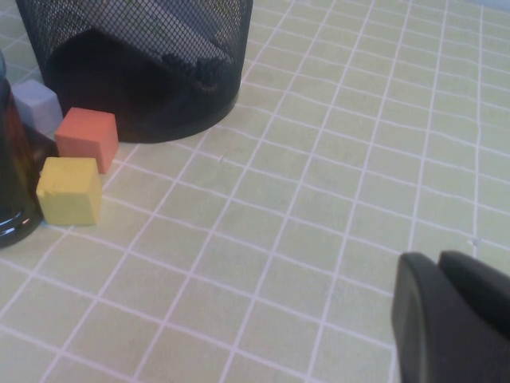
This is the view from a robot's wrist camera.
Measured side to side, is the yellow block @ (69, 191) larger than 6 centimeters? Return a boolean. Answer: False
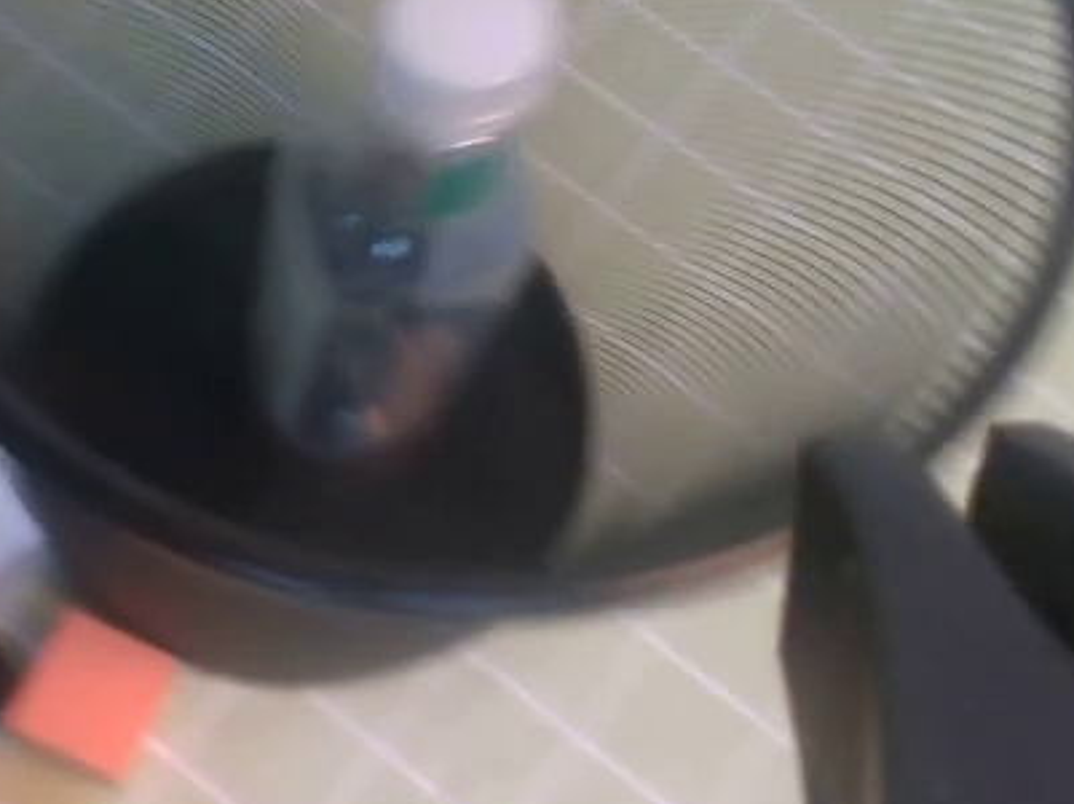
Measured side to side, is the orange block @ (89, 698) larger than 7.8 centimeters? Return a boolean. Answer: False
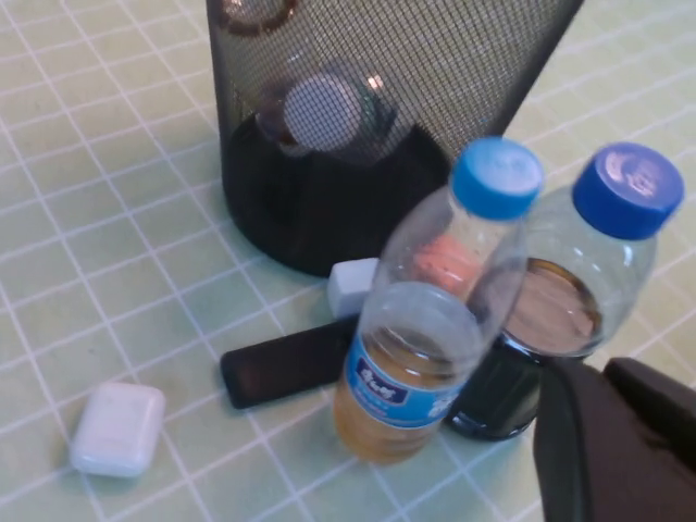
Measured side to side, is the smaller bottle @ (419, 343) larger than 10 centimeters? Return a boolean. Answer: False
